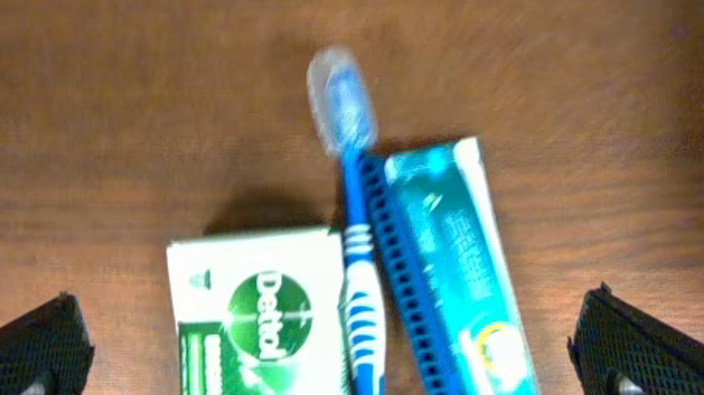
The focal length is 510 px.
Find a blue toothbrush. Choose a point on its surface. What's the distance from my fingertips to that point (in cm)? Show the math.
Where the fingertips would meet: pixel (330, 322), depth ≈ 9.5 cm
Blue toothbrush: pixel (339, 97), depth ≈ 16.9 cm
Forward = object depth - fingertip depth = 16.9 - 9.5 = 7.4 cm
Right of the fingertips ≈ 0.2 cm
Down from the fingertips ≈ -4.9 cm
Distance = √(forward² + right² + down²) = √(7.4² + 0.2² + (-4.9)²) = 8.9 cm
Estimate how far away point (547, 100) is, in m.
0.188
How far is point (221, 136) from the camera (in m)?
0.196
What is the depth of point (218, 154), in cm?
19.5
